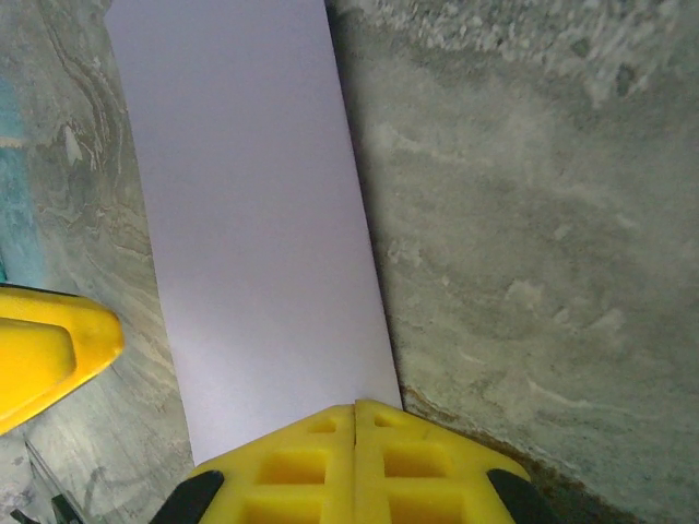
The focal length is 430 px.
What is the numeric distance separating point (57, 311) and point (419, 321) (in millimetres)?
143

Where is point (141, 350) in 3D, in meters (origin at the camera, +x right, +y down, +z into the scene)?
(-0.094, 0.040, 0.190)

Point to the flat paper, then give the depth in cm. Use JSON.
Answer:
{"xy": [252, 218], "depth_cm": 10.3}

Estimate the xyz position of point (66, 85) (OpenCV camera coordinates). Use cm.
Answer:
(-12.6, -7.8, 18.6)

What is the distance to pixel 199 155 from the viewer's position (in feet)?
0.380

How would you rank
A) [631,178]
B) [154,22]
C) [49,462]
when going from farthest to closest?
[49,462]
[154,22]
[631,178]

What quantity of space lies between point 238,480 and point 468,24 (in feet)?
0.244

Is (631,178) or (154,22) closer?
(631,178)

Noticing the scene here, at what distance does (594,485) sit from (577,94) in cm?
5.6

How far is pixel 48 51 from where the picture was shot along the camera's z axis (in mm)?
193

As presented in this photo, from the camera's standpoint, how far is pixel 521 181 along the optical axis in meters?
0.061

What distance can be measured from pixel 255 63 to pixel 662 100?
0.244 ft

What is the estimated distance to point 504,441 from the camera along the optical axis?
7.2cm

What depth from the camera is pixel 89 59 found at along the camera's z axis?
0.163m

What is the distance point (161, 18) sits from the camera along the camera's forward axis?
11.5cm

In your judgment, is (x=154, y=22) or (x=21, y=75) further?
(x=21, y=75)

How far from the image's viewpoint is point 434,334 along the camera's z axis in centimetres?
7.8

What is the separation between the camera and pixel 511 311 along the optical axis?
6.6 cm
